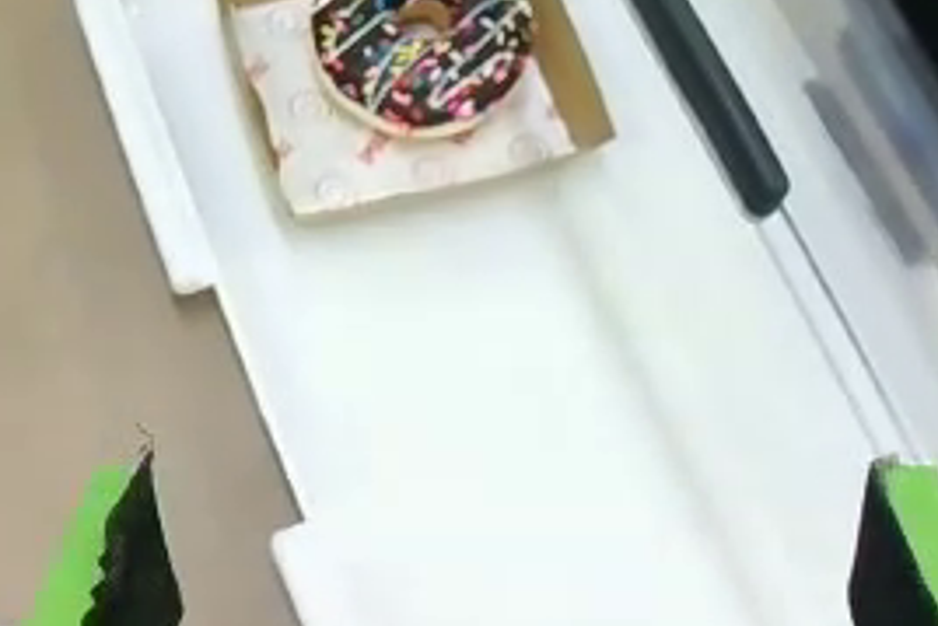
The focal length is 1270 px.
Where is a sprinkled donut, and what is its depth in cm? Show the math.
Pixel: (425, 19)
Opposite edges: (313, 31), (533, 31)
Size in pixels = 533 − 313 = 220 px
Physical size ≈ 9.2 cm
Distance from the camera = focal length × physical size / size in pixels = 1270 × 9.2 / 220 = 53.1 cm
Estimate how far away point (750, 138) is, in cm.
33.3
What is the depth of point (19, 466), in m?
0.448
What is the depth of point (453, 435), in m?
0.476
